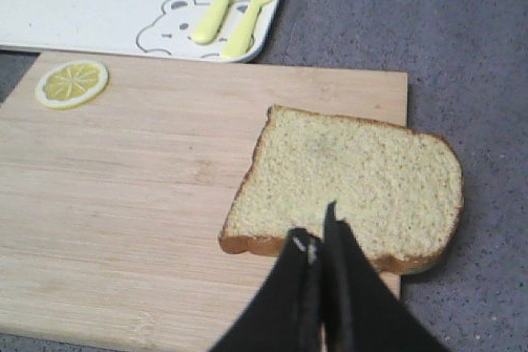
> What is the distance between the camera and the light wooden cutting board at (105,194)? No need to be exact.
0.36 meters
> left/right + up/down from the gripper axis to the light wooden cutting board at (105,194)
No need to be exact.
Left: 0.15 meters, down: 0.10 meters
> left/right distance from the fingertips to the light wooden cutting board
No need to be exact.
Left: 0.15 meters
